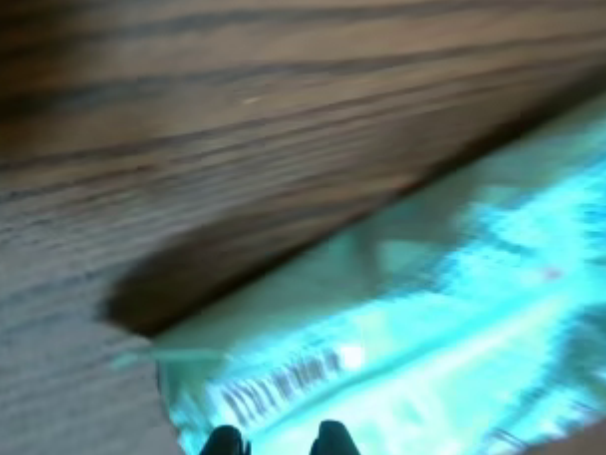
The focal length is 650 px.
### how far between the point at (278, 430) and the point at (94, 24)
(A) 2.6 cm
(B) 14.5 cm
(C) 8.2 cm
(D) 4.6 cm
C

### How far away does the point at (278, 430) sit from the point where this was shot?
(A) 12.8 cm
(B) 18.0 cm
A

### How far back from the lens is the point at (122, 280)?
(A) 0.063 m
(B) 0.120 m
B

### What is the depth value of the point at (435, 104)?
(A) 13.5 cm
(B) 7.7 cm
A

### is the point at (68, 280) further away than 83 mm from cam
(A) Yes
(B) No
A

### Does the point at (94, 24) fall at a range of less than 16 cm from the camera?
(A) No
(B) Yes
B

